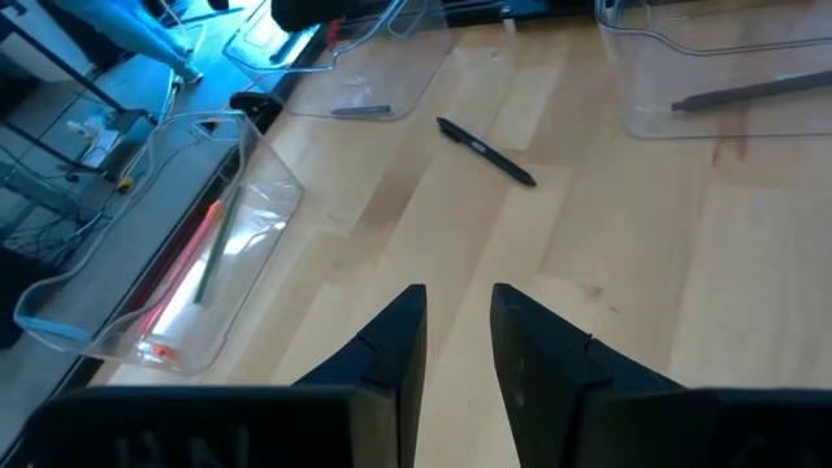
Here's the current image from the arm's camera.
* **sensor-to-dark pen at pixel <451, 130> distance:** 422 millimeters
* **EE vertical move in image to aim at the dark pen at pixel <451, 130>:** Up
